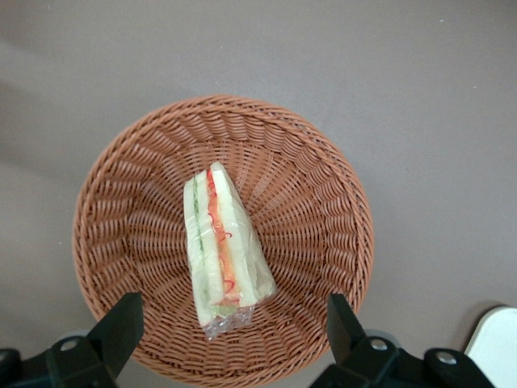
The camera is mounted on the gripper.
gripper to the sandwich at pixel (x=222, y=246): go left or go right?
I'm going with left.
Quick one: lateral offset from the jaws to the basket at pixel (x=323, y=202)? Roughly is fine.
Best guess: 8 cm right.
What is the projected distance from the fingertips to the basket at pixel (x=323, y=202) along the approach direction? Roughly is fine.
Roughly 18 cm.
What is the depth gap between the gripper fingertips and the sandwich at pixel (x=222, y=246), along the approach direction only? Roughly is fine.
Still 9 cm.
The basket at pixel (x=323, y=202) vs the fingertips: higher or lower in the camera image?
In the camera image, the basket at pixel (x=323, y=202) appears higher than the fingertips.
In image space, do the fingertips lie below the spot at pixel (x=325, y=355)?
No.
